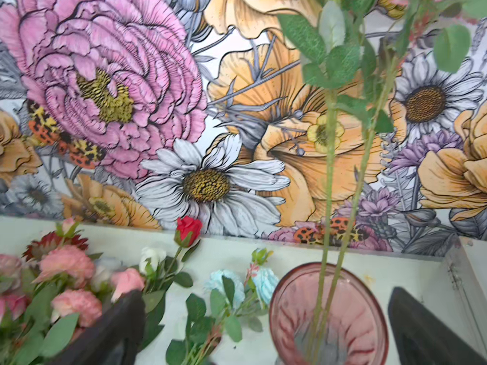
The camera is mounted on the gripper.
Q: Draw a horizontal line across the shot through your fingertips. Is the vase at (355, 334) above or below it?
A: Below.
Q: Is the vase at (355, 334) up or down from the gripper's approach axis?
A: Down.
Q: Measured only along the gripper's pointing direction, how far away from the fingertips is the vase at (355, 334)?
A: Roughly 2.6 in.
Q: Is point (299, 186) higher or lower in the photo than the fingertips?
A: Higher.
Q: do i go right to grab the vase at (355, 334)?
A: Yes.
